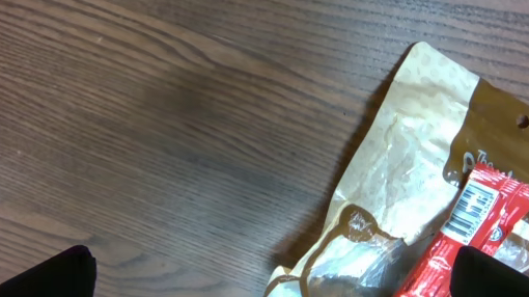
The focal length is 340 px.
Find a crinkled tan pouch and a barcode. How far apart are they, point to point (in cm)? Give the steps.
Crinkled tan pouch: pixel (451, 124), depth ≈ 18.1 cm
Barcode: pixel (475, 203), depth ≈ 17.2 cm
Offset in the image plane ≈ 4.2 cm
Depth offset = 18.1 - 17.2 = 0.9 cm
Straight-line distance = sqrt(offset in the image plane^2 + depth offset^2) = sqrt(4.2^2 + 0.9^2) = 4.3 cm
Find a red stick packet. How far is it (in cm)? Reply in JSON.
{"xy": [498, 198], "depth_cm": 17.0}
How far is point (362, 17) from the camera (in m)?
0.189
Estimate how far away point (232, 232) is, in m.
0.236
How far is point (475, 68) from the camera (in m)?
0.191
